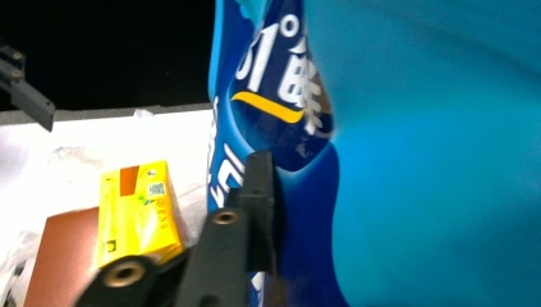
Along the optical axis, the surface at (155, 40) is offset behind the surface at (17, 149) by 70 cm.
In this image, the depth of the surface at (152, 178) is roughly 17 cm.
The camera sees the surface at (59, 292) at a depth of 17 cm.
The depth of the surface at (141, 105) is 123 cm.
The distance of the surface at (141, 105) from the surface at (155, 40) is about 33 cm.
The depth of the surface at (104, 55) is 100 cm.
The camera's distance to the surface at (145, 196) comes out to 16 cm.
